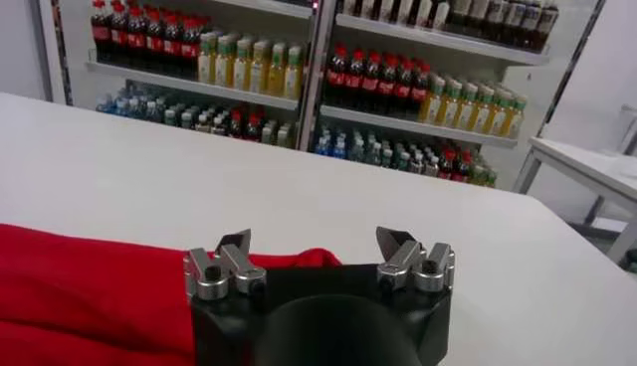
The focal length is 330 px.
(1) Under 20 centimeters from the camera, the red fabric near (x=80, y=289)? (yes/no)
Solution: No.
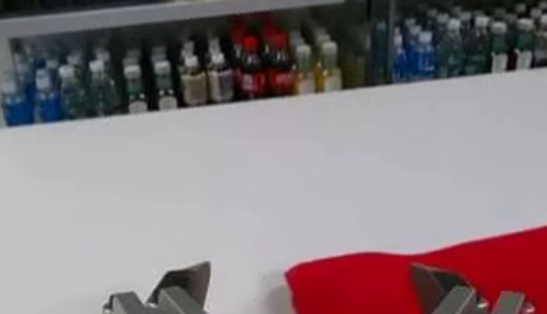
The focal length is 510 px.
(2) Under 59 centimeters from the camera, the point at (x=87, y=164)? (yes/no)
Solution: Yes.
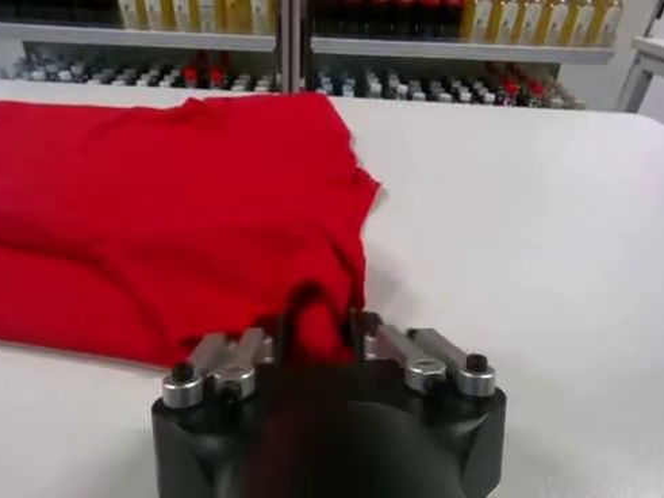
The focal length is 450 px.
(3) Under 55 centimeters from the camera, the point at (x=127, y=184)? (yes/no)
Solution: Yes.
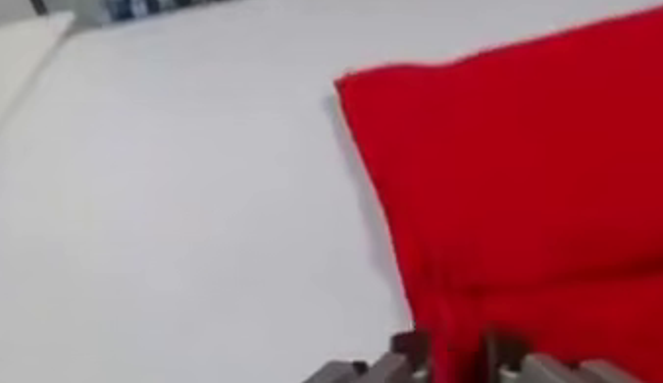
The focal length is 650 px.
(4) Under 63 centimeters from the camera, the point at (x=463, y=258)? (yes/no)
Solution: Yes.
